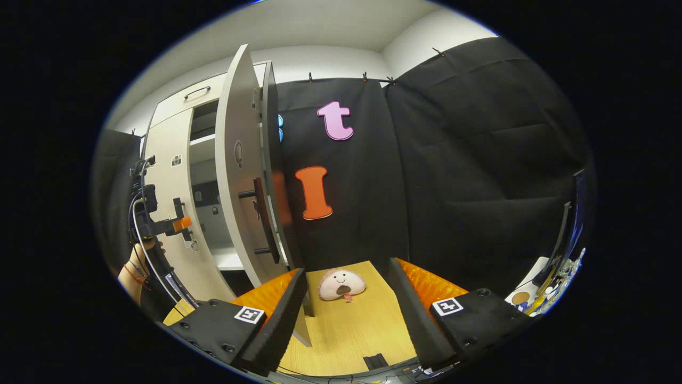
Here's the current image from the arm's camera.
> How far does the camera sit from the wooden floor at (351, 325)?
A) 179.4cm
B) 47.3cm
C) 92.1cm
B)
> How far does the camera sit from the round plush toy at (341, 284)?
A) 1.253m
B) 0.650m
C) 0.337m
B)
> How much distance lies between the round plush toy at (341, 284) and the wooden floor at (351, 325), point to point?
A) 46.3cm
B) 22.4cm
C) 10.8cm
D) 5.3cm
B)
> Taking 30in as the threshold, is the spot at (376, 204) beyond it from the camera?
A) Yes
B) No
A)
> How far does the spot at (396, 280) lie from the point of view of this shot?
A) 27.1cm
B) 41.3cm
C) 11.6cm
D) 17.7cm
C)
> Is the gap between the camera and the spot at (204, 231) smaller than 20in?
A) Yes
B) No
B)
